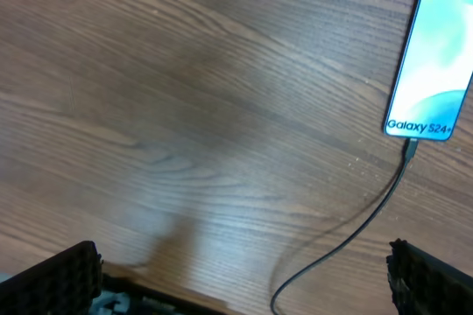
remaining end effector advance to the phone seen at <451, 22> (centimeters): 23.3
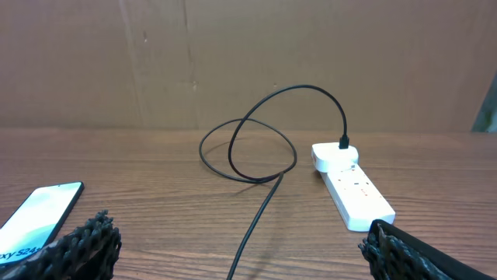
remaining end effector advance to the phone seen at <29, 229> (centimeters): 18.1
